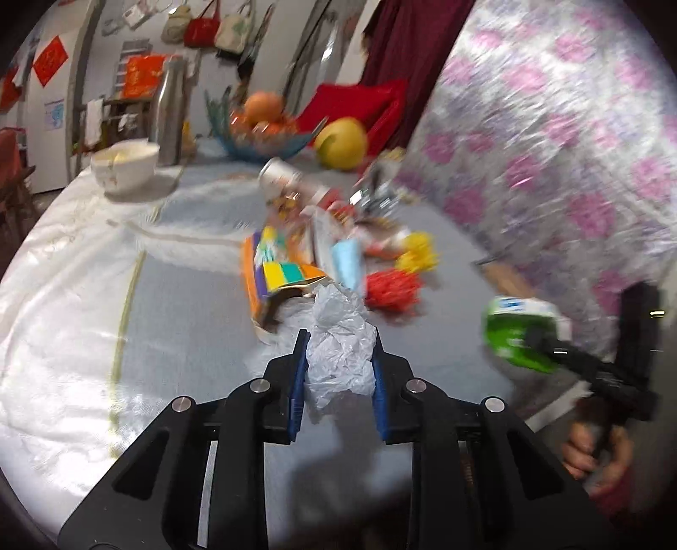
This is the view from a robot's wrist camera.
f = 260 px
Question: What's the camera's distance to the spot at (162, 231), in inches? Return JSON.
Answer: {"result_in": 9.5}

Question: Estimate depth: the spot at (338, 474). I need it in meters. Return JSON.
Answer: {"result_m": 0.123}

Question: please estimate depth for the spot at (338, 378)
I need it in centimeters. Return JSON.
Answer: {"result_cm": 8.8}

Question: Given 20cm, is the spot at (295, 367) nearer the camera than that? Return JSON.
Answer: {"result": true}

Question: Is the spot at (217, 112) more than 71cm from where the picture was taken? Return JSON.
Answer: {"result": false}

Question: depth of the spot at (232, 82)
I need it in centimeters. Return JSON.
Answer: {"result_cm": 171.2}

